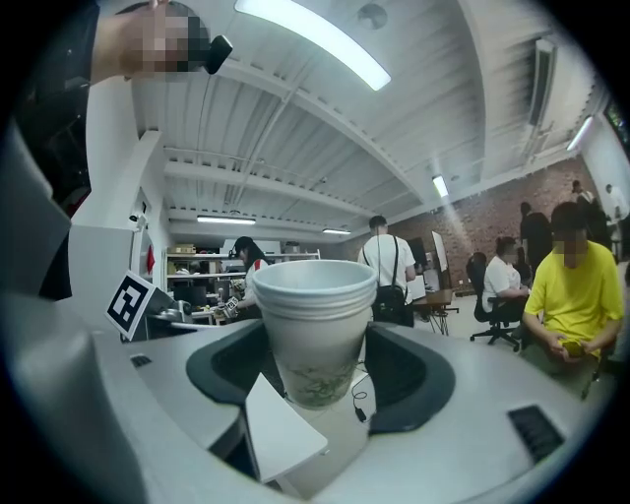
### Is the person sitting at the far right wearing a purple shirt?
No

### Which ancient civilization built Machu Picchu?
The Inca

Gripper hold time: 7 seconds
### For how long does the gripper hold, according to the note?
7 seconds

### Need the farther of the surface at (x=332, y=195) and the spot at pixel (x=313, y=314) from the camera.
The surface at (x=332, y=195).

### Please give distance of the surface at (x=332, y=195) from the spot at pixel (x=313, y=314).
~11.3 feet.

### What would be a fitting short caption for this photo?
Gripper holding a cup in a busy workshop

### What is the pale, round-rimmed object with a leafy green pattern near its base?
A cup

